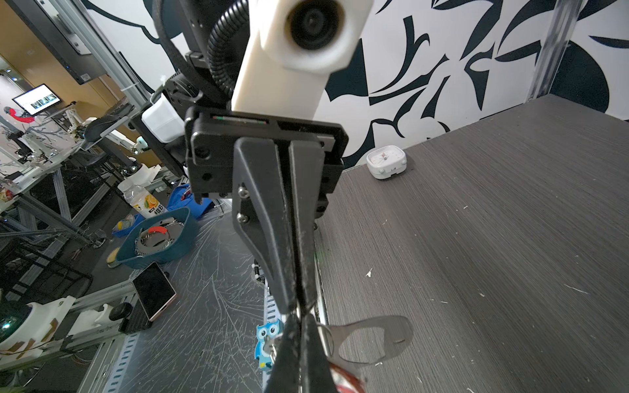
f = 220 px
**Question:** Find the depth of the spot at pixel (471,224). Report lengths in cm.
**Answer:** Roughly 43.5 centimeters

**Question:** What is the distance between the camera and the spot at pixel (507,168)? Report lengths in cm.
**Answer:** Roughly 48.9 centimeters

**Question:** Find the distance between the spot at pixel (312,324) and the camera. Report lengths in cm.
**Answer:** Roughly 8.5 centimeters

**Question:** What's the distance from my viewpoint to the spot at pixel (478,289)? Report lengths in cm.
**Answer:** Roughly 36.2 centimeters

